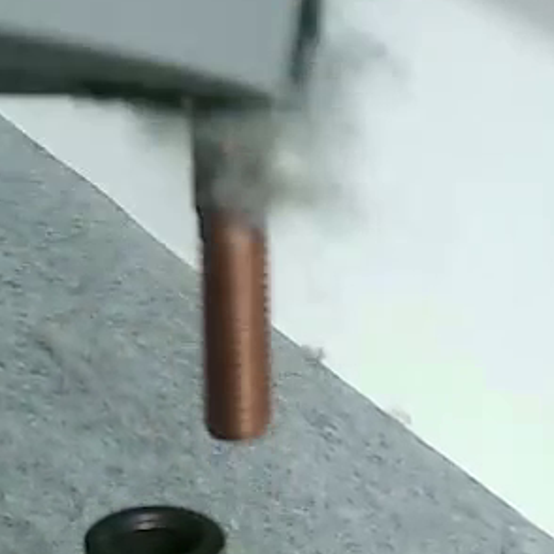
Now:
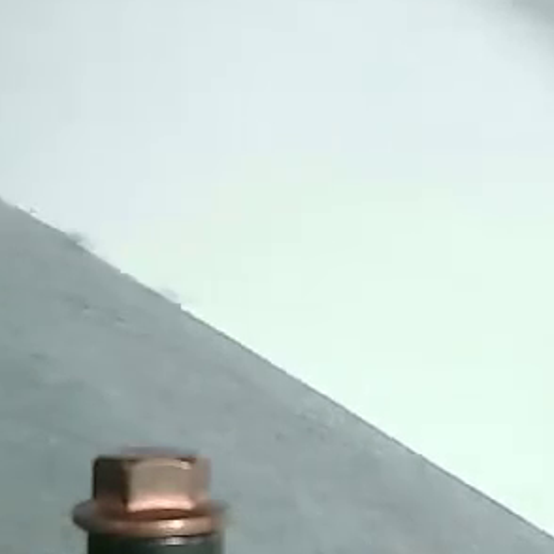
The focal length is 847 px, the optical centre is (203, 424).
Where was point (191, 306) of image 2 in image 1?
[420, 430]
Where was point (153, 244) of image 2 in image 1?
[389, 366]
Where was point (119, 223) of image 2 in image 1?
[357, 343]
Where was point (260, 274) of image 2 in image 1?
[498, 408]
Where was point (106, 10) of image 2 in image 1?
[374, 147]
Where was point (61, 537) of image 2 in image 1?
out of view
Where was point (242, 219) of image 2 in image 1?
[485, 352]
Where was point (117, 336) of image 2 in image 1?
[349, 454]
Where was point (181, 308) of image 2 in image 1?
[409, 431]
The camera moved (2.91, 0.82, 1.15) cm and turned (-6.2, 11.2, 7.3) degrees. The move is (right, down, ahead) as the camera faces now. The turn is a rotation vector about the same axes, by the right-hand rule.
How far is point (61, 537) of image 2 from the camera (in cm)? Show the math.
Match in image 1: out of view, so can't triangulate
Depth by eye ≈ 28.4 cm
